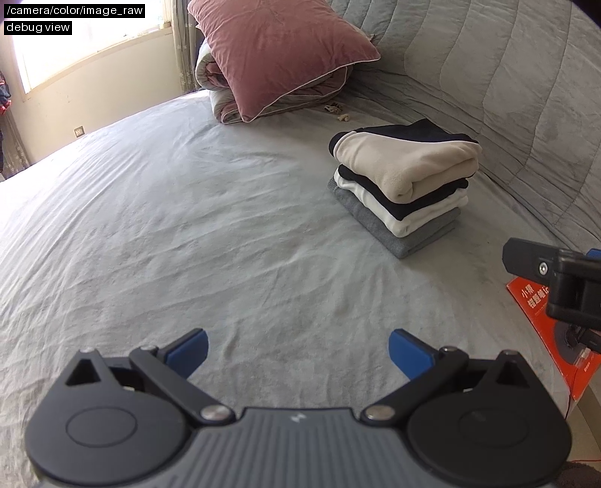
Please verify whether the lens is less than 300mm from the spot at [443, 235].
no
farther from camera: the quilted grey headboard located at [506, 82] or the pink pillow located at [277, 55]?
the pink pillow
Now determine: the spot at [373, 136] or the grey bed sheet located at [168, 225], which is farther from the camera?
the grey bed sheet located at [168, 225]
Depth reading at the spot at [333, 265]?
approximately 396mm
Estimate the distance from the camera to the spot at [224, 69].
approximately 616mm
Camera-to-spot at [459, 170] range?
approximately 346mm
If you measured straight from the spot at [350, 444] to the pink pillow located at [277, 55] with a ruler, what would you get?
approximately 743mm
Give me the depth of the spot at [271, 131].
approximately 707mm
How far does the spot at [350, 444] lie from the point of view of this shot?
approximately 51mm
